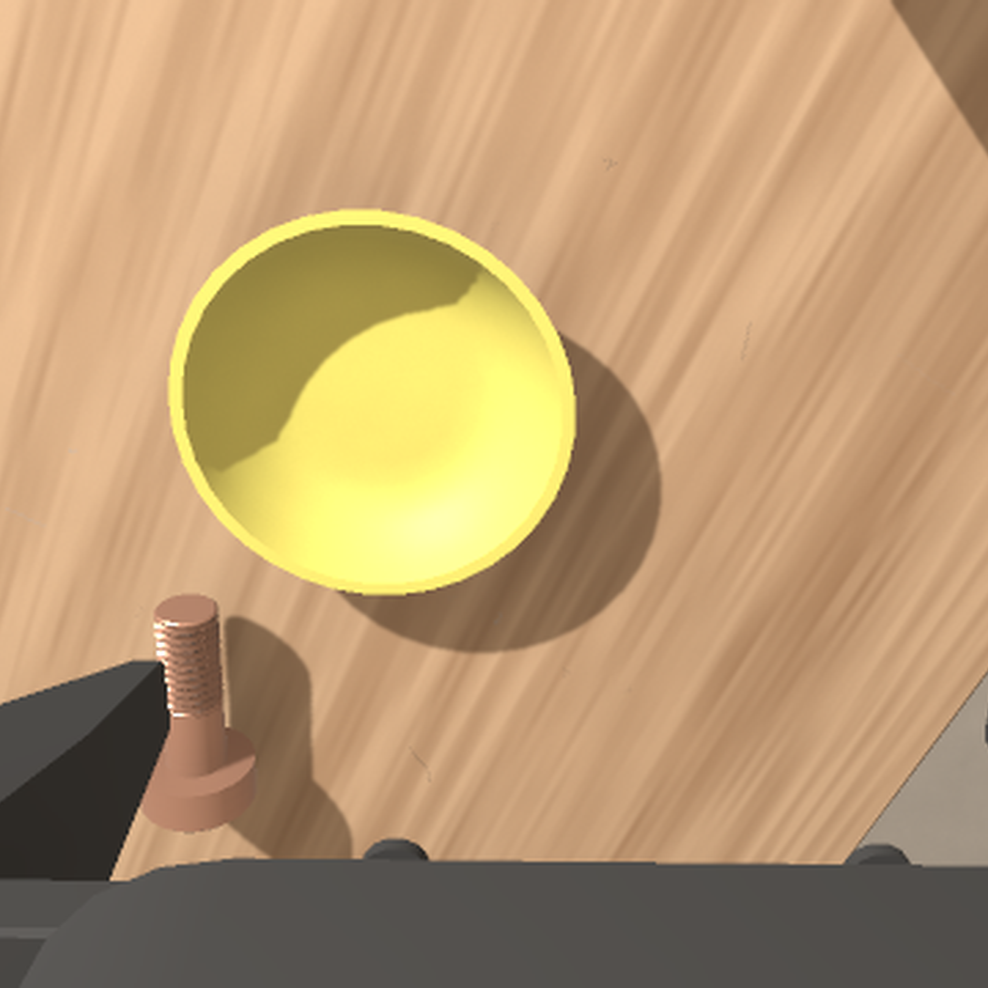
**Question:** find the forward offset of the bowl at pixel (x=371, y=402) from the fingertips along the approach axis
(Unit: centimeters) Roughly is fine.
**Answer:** 14

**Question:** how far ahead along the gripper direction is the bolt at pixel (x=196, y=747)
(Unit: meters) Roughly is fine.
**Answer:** 0.13

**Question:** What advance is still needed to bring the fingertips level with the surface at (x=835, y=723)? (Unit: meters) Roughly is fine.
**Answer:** 0.14

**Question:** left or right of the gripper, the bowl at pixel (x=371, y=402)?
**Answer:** left

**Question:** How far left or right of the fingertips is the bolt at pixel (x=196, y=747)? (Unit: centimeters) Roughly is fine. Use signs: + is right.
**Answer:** -9

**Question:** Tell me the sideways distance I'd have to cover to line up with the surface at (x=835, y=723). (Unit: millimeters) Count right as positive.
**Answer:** +81

